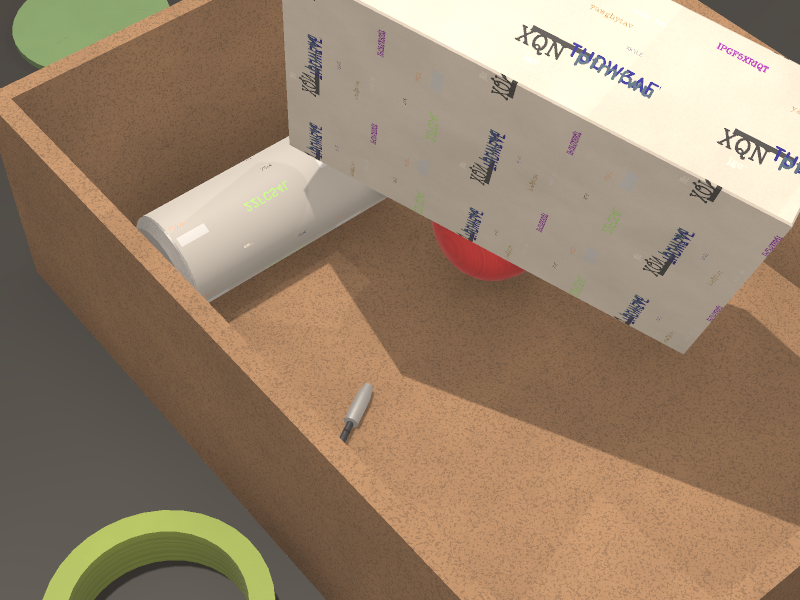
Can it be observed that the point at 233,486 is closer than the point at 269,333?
Yes

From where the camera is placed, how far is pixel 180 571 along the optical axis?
2.112 feet

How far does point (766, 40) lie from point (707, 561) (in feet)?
1.200

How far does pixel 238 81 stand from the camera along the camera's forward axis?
0.760 meters

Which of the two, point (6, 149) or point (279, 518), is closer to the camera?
point (279, 518)

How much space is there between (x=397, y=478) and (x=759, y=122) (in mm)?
239

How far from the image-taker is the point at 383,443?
2.240 ft

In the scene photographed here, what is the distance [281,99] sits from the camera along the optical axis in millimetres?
790

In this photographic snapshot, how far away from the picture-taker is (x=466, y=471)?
0.672 metres

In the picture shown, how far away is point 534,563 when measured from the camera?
2.099 feet

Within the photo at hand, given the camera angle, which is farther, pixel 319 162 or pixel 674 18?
pixel 319 162

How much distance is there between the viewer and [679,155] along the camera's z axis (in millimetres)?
531

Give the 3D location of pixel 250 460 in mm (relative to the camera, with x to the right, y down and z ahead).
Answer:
(-63, 68, 618)

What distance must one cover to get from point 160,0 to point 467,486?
1.309 ft

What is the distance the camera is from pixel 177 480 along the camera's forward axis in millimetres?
675

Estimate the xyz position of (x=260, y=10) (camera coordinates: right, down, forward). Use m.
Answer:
(-0.071, -0.146, 0.739)

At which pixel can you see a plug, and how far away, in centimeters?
[356, 410], 68.7 centimeters

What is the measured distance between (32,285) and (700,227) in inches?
14.23
